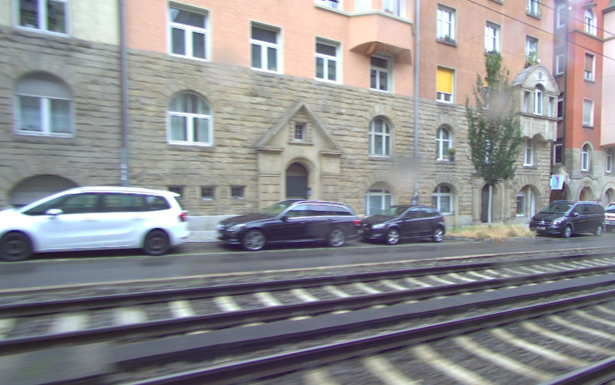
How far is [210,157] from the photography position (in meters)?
15.4

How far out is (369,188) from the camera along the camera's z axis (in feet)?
65.0

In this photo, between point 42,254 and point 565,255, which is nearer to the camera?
point 42,254

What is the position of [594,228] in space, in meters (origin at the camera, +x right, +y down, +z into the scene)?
(16.39, 1.96, 20.39)

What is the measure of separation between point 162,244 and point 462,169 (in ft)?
59.0

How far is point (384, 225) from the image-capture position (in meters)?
13.9

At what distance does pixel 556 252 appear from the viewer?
1134 centimetres

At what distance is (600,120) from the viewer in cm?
2891

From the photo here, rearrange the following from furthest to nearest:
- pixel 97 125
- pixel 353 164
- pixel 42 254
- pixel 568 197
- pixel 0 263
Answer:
pixel 568 197
pixel 353 164
pixel 97 125
pixel 42 254
pixel 0 263

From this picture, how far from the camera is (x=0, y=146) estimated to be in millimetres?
12553

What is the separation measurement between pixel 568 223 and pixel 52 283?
22.0 metres

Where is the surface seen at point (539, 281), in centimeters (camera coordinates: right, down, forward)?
(438, 161, 678)

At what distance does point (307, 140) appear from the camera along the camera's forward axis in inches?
678

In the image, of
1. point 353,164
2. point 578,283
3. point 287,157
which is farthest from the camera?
point 353,164

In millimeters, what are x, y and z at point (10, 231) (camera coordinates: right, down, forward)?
(-6521, 842, 8763)

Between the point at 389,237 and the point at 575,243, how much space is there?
6476 millimetres

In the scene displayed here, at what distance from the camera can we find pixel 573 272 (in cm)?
824

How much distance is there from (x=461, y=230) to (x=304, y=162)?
25.5ft

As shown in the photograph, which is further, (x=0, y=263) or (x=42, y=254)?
(x=42, y=254)

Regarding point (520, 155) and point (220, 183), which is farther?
point (520, 155)

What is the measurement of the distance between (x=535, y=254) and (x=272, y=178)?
406 inches

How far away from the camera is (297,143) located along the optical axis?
17.1 m

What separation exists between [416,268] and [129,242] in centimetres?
707
